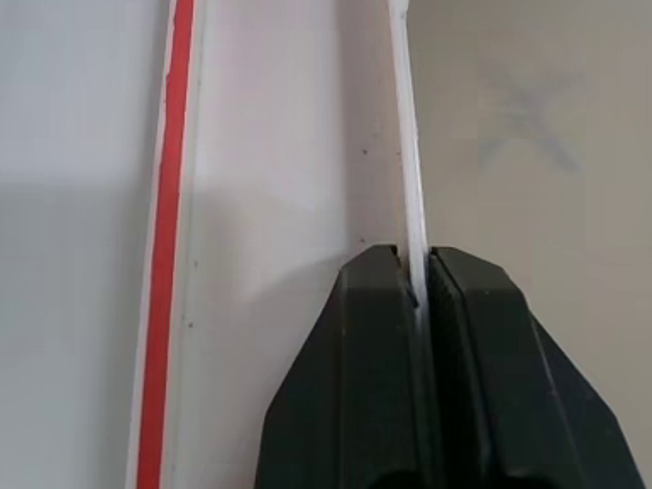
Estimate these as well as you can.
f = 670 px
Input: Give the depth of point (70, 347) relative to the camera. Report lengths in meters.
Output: About 0.103 meters.
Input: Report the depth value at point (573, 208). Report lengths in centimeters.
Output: About 11.2 centimeters.
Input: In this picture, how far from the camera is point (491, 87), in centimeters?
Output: About 11.9 centimeters.
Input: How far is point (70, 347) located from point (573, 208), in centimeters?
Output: About 8.4 centimeters.
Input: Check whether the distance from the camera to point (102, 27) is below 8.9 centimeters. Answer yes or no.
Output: No.
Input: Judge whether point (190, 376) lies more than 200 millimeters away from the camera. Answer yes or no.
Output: No.
